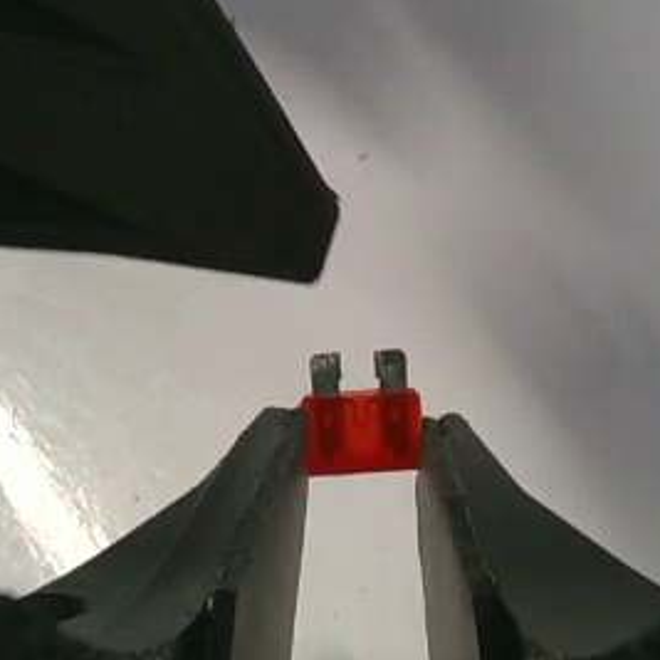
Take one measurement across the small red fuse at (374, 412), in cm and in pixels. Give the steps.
Physical size ≈ 1.7 cm
Endpoints: (310, 415), (421, 411)
Size in pixels = √((421 − 310)² + (415 − 411)²) = 111 px
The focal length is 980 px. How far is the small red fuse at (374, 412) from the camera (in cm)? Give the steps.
Distance from the camera = focal length × physical size ÷ size in pixels = 980 × 1.7 ÷ 111 = 15.0 cm
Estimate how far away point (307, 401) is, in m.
0.15
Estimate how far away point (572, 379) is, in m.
0.21
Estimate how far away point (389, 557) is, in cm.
21.1
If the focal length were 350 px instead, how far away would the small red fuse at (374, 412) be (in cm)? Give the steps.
Distance from the camera = focal length × physical size ÷ size in pixels = 350 × 1.7 ÷ 111 = 5.4 cm
